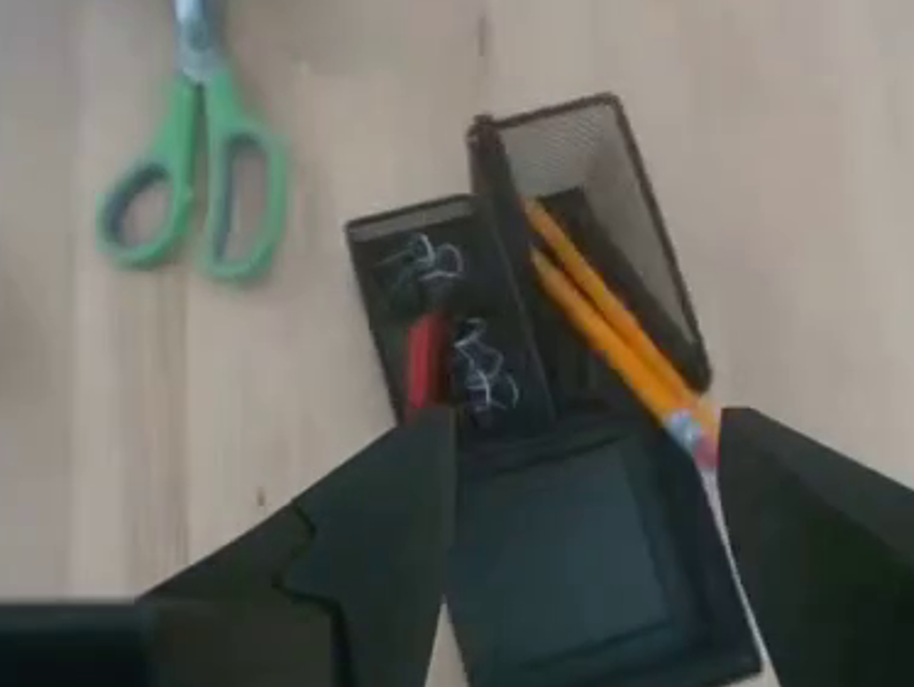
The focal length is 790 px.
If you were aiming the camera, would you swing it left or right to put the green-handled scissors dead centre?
Left
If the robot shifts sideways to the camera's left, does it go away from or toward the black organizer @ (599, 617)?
Away from
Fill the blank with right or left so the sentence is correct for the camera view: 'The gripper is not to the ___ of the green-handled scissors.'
Left
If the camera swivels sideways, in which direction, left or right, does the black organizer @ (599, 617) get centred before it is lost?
Right
